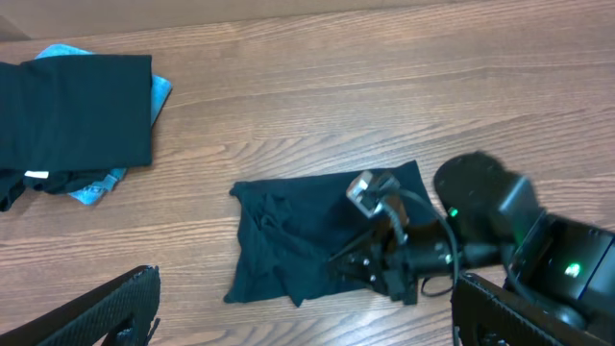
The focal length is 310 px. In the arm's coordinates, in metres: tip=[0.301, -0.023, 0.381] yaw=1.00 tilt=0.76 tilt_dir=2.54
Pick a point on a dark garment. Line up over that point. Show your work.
Dark garment: at (302, 220)
Where the gripper would land: (300, 273)
Offset right in the picture ~ 0.001 m
Offset up in the picture ~ 0.078 m
Picture right, in the arm's axes = (cos(yaw), sin(yaw)) = (cos(1.00), sin(1.00)) = (0.540, 0.841)
Picture up, in the arm's axes = (-sin(yaw), cos(yaw)) = (-0.841, 0.540)
Move = offset right * picture right + offset up * picture up = 0.001 * (0.540, 0.841) + 0.078 * (-0.841, 0.540) = (-0.065, 0.043) m
Goal = tip + move = (0.301, -0.023) + (-0.065, 0.043) = (0.236, 0.020) m
Length of the move = sqrt((-0.065)**2 + 0.043**2) = 0.078 m
Lined up already (within 0.02 m)? 0.078 >= 0.02, so no
